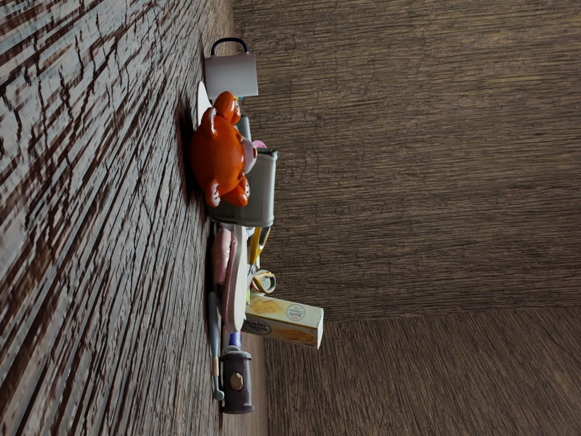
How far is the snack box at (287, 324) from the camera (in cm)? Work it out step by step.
Opposite edges: (245, 311), (323, 329)
True size ~ 19.3 cm
Size in pixels = sqrt((323 - 245)**2 + (329 - 311)**2) = 80 px
Focal length ~ 560 px
Depth = focal length * true size / size in pixels = 560 * 19.3 / 80 = 135.1 cm
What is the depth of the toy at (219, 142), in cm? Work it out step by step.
Opposite edges: (229, 91), (229, 203)
True size ~ 15.3 cm
Size in pixels = 203 - 91 = 112 px
Depth = focal length * true size / size in pixels = 560 * 15.3 / 112 = 76.5 cm
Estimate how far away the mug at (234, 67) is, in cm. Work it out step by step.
Opposite edges: (235, 37), (235, 96)
True size ~ 11.4 cm
Size in pixels = 96 - 37 = 59 px
Depth = focal length * true size / size in pixels = 560 * 11.4 / 59 = 108.2 cm
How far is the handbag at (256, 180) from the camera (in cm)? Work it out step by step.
Opposite edges: (259, 148), (259, 227)
True size ~ 12.6 cm
Size in pixels = 227 - 148 = 79 px
Depth = focal length * true size / size in pixels = 560 * 12.6 / 79 = 89.3 cm
